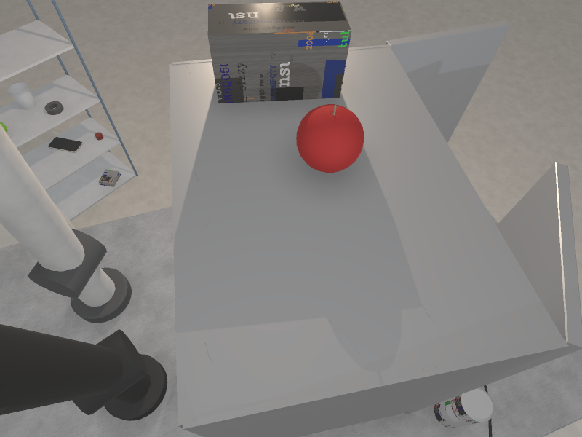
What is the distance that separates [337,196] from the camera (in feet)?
1.240

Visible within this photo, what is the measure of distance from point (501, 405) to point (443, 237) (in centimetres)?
57.2

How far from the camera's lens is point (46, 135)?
2.168m

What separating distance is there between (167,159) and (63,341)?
185.8 cm

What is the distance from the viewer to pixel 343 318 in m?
0.307

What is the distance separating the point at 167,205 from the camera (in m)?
1.921

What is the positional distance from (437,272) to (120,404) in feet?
2.056

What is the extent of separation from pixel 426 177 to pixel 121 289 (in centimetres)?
67.5

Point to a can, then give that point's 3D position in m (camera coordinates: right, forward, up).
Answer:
(465, 409), at (0.283, 0.597, -0.310)

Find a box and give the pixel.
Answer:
(278, 50)

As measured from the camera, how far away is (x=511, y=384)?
0.744 metres

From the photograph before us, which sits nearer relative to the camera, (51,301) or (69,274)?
(69,274)

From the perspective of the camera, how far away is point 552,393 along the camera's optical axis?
0.737m

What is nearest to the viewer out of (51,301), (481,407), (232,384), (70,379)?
(232,384)

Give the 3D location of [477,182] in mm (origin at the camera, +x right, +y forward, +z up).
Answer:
(1056, 2081, 204)

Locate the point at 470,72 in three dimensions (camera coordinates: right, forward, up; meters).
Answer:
(0.310, 0.636, 0.252)

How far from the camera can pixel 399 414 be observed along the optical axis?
2.317 feet

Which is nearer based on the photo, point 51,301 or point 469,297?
point 469,297

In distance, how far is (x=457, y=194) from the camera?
15.15 inches
